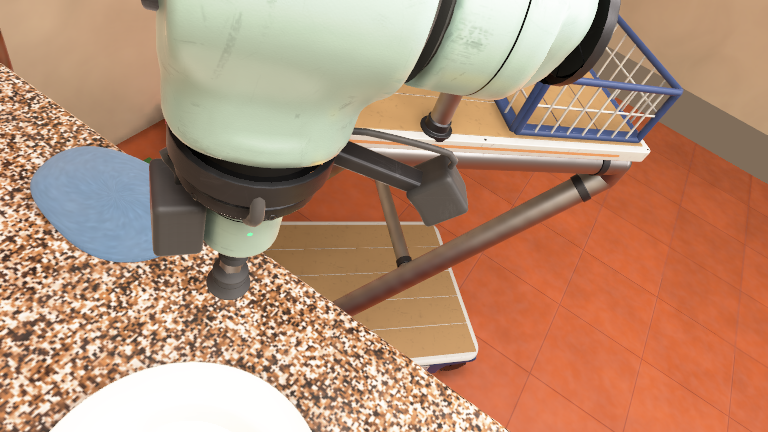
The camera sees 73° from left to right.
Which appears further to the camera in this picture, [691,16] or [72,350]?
[691,16]

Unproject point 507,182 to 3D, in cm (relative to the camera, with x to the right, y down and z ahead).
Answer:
(54.8, -14.9, 231.2)

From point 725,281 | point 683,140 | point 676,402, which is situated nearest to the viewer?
point 676,402

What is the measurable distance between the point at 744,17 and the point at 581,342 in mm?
2413

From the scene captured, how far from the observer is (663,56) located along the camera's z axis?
132.03 inches

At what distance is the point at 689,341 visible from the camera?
6.581 ft

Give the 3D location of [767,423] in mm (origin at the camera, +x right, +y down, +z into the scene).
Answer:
(1367, 740, 1858)

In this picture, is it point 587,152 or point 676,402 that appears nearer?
point 587,152

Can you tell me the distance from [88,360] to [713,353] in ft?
7.172

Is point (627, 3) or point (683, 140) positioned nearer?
point (683, 140)

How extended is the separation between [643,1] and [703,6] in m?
0.331

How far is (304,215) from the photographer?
1885 mm

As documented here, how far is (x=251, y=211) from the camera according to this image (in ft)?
0.664

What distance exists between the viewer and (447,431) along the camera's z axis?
1.855 ft

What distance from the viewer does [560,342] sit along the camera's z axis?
1.837 meters

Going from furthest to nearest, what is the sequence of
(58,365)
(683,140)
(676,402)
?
1. (683,140)
2. (676,402)
3. (58,365)

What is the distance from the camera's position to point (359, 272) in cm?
161.6

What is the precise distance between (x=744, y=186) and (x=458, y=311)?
2155mm

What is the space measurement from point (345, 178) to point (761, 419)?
1.748m

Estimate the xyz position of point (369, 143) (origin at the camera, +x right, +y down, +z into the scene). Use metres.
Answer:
(-0.021, -0.106, 0.765)

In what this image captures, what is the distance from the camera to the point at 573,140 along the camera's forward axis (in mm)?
893

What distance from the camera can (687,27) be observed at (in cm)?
319.5

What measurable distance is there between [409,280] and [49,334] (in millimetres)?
726
